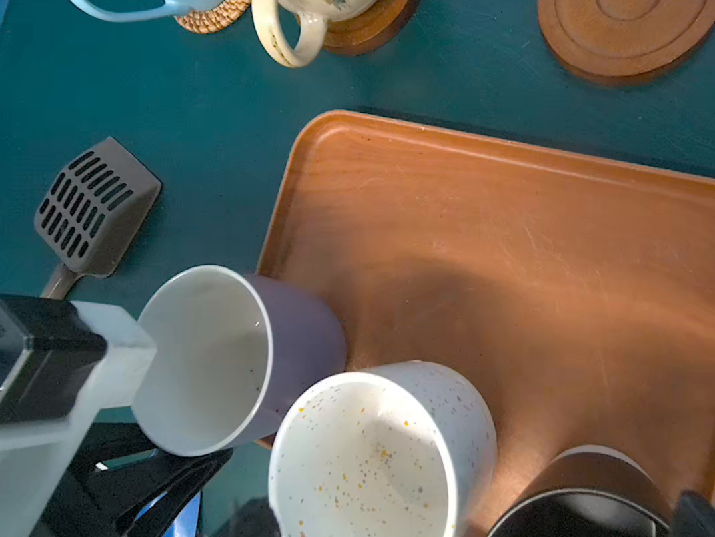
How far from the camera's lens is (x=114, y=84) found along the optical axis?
0.48 m

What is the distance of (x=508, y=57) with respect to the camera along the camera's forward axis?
28.4cm

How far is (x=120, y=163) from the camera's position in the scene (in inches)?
17.46

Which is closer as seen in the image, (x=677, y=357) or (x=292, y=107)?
(x=677, y=357)

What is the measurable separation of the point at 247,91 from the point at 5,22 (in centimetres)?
35.5

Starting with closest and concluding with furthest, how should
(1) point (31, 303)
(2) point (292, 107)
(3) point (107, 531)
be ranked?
(1) point (31, 303), (3) point (107, 531), (2) point (292, 107)

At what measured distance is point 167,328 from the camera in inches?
10.82

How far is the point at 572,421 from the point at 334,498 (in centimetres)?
13.4

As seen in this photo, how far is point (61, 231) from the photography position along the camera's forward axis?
1.462 feet

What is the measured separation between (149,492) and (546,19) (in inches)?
12.89

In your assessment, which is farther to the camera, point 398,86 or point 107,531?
point 398,86

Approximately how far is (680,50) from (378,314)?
237mm

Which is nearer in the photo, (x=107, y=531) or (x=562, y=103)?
(x=107, y=531)

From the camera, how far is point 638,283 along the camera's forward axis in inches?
8.87

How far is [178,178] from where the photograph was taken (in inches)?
16.56

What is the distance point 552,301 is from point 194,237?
11.33 inches

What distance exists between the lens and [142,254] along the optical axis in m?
0.43

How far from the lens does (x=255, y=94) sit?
391 mm

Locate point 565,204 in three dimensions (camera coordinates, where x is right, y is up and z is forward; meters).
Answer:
(0.126, 0.037, 0.252)

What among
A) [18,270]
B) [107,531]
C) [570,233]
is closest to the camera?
[107,531]

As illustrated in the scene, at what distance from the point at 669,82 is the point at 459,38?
0.14 metres

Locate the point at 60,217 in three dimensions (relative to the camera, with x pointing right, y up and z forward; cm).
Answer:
(-24.0, 4.0, 44.9)

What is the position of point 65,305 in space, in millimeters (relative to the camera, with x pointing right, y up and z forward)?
(-99, -12, 189)
